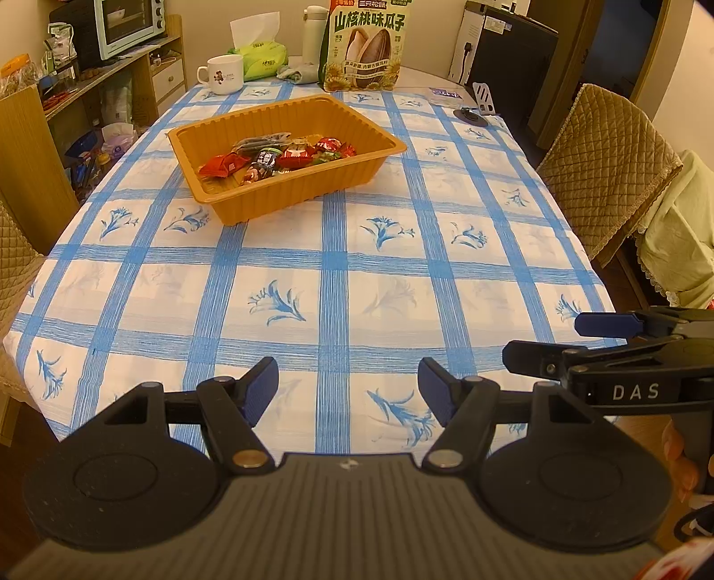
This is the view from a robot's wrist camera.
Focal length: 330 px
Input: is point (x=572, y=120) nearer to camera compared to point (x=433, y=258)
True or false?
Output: false
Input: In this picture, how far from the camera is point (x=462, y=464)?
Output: 5.6 cm
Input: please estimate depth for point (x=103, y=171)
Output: 86.5 cm
